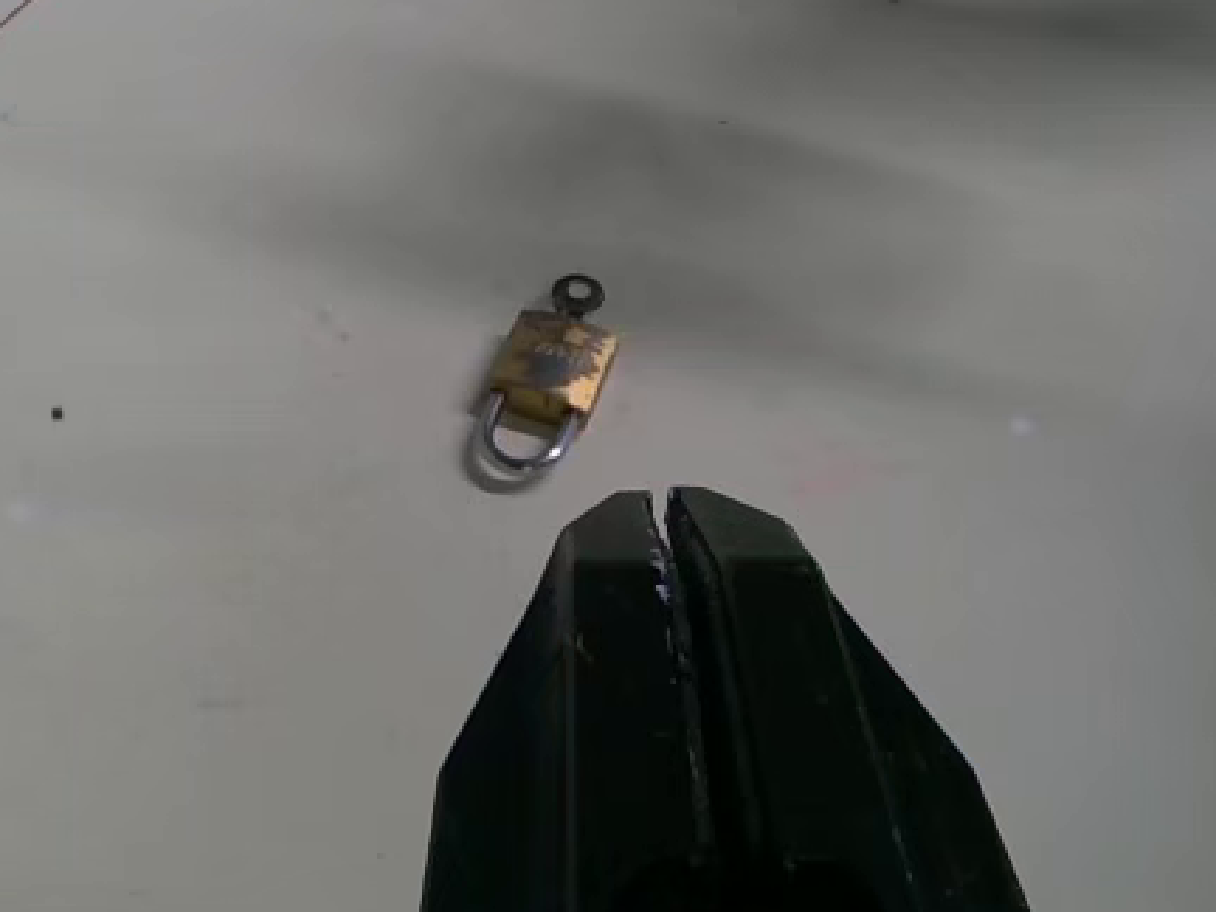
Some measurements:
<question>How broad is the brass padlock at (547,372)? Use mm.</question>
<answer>22mm</answer>
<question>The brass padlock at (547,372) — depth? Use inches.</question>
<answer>9.0in</answer>
